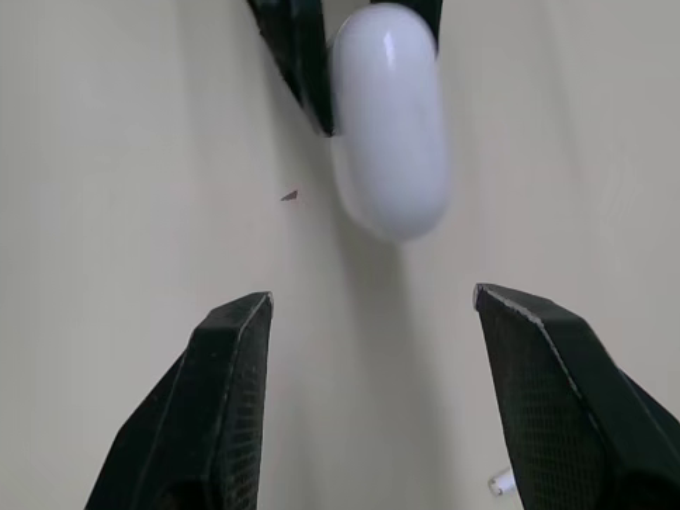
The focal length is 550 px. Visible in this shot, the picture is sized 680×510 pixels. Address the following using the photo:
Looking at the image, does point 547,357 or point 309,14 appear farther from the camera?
point 309,14

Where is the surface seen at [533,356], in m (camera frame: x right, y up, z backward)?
(0.027, -0.014, -0.076)

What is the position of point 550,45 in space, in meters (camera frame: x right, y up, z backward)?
(0.092, 0.091, -0.239)

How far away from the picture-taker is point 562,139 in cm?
23.4

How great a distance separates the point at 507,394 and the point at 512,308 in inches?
0.57

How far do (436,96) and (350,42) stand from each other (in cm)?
2.2

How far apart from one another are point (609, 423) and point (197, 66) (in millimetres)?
191

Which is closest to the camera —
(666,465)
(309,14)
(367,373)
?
(666,465)

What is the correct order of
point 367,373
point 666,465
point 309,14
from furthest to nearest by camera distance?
point 367,373 → point 309,14 → point 666,465

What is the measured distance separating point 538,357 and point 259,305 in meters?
0.048

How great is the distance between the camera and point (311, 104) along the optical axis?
122 millimetres

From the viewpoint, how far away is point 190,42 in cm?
20.8

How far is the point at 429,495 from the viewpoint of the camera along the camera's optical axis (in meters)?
0.197

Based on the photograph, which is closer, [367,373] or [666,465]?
[666,465]

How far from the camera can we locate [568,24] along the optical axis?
0.794 ft

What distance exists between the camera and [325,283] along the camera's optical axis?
206 mm

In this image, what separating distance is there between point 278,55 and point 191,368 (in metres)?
0.079

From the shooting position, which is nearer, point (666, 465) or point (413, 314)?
point (666, 465)

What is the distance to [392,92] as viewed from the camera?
0.114 meters

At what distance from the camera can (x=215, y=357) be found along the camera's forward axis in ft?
0.236

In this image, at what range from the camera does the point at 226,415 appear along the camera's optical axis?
6.6 centimetres

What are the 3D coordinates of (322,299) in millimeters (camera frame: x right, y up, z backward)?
(-7, -17, -204)
